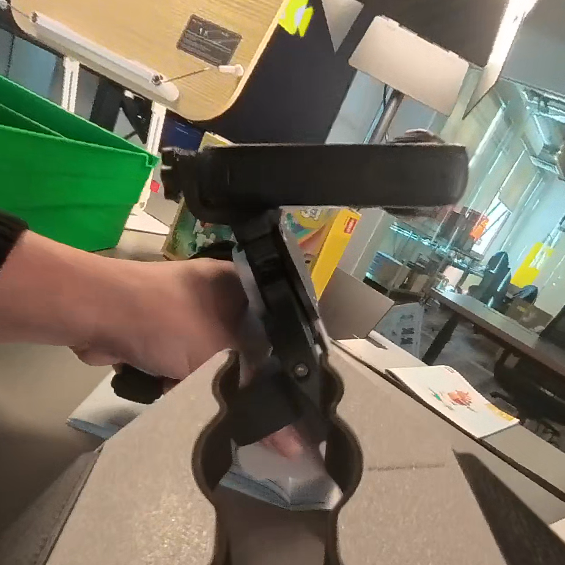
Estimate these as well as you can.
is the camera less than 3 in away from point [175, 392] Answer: No
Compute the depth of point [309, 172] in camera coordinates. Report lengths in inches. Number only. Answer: 8.7
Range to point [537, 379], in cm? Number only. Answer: 277.5
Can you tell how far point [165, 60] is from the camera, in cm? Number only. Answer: 63.7
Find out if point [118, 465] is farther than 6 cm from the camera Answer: Yes
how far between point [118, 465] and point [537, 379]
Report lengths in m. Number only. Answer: 3.124
